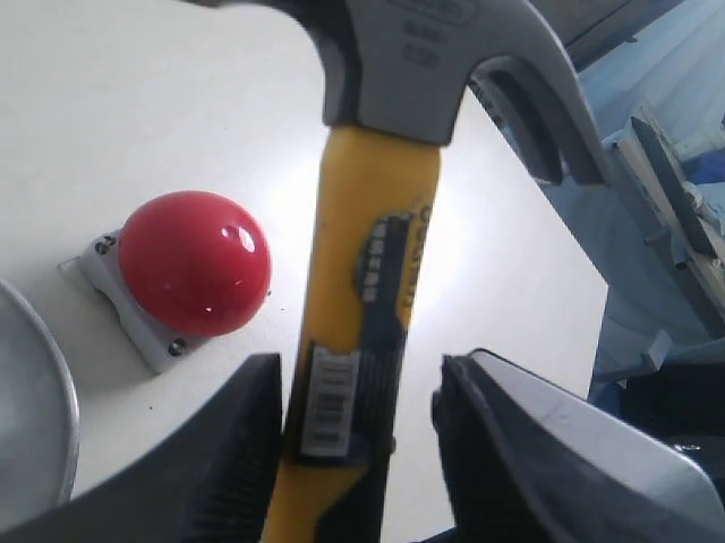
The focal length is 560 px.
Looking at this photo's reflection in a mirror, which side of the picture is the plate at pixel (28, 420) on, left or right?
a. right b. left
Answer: a
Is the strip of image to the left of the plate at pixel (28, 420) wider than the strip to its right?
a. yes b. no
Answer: b
